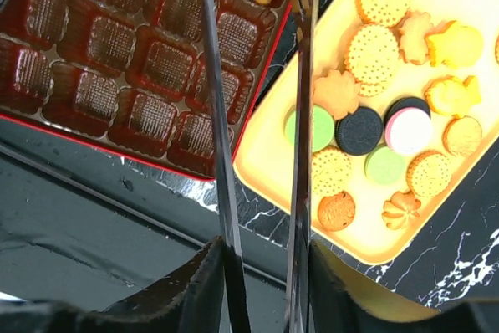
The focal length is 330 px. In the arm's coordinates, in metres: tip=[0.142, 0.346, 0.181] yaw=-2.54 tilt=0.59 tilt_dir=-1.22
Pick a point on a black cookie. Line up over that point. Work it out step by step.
Black cookie: at (359, 131)
Going straight down, the gripper lands at: (240, 174)
Gap right in the picture ≈ 0.113 m
Gap up in the picture ≈ 0.035 m
Picture right, in the arm's axes = (cos(yaw), sin(yaw)) = (cos(-2.54), sin(-2.54)) = (-0.824, -0.566)
Picture up, in the arm's axes = (-sin(yaw), cos(yaw)) = (0.566, -0.824)
Move = gap right × picture right + gap up × picture up = 0.113 × (-0.824, -0.566) + 0.035 × (0.566, -0.824) = (-0.073, -0.093) m
Target = tip + move = (0.142, 0.346) + (-0.073, -0.093) = (0.069, 0.253) m
Length of the move = √((-0.073)² + (-0.093)²) = 0.118 m
Lined up already (within 0.02 m)? 0.118 ≥ 0.02, so no
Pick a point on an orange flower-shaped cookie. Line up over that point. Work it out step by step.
Orange flower-shaped cookie: at (337, 89)
Going straight down, the gripper lands at: (240, 174)
Gap right in the picture ≈ 0.086 m
Gap up in the picture ≈ 0.073 m
Picture right, in the arm's axes = (cos(yaw), sin(yaw)) = (cos(-2.54), sin(-2.54)) = (-0.824, -0.566)
Picture up, in the arm's axes = (-sin(yaw), cos(yaw)) = (0.566, -0.824)
Move = gap right × picture right + gap up × picture up = 0.086 × (-0.824, -0.566) + 0.073 × (0.566, -0.824) = (-0.030, -0.109) m
Target = tip + move = (0.142, 0.346) + (-0.030, -0.109) = (0.112, 0.237) m
Length of the move = √((-0.030)² + (-0.109)²) = 0.113 m
Lined up already (within 0.02 m)? 0.113 ≥ 0.02, so no
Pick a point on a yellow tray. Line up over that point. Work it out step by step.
Yellow tray: at (264, 157)
Going straight down, the gripper lands at: (240, 174)
Gap right in the picture ≈ 0.025 m
Gap up in the picture ≈ 0.013 m
Picture right, in the arm's axes = (cos(yaw), sin(yaw)) = (cos(-2.54), sin(-2.54)) = (-0.824, -0.566)
Picture up, in the arm's axes = (-sin(yaw), cos(yaw)) = (0.566, -0.824)
Move = gap right × picture right + gap up × picture up = 0.025 × (-0.824, -0.566) + 0.013 × (0.566, -0.824) = (-0.013, -0.025) m
Target = tip + move = (0.142, 0.346) + (-0.013, -0.025) = (0.129, 0.321) m
Length of the move = √((-0.013)² + (-0.025)²) = 0.028 m
Lined up already (within 0.02 m)? 0.028 ≥ 0.02, so no
